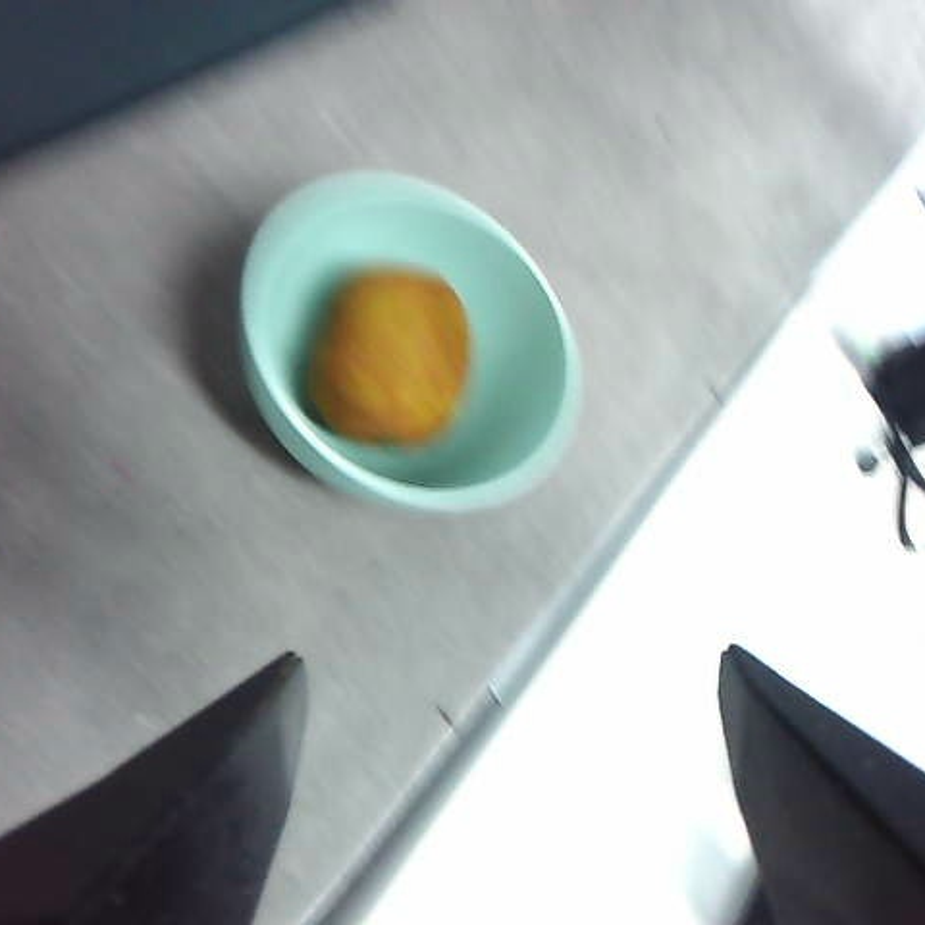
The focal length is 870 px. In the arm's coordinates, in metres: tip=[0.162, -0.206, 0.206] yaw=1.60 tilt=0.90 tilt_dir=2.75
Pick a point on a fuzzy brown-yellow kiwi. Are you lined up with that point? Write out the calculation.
Fuzzy brown-yellow kiwi: pixel (392, 357)
Going straight down, the gripper lands at: (246, 789)
Error right in the image ≈ 0.022 m
Error up in the image ≈ 0.137 m
Image right, in the arm's axes = (cos(yaw), sin(yaw)) = (cos(1.60), sin(1.60)) = (-0.029, 1.000)
Image up, in the arm's axes = (-sin(yaw), cos(yaw)) = (-1.000, -0.029)
Move = error right × image right + error up × image up = 0.022 × (-0.029, 1.000) + 0.137 × (-1.000, -0.029) = (-0.138, 0.018) m
Target = tip + move = (0.162, -0.206) + (-0.138, 0.018) = (0.024, -0.188) m
Length of the move = √((-0.138)² + 0.018²) = 0.139 m
Lined up (within 0.02 m)? 0.139 ≥ 0.02, so no
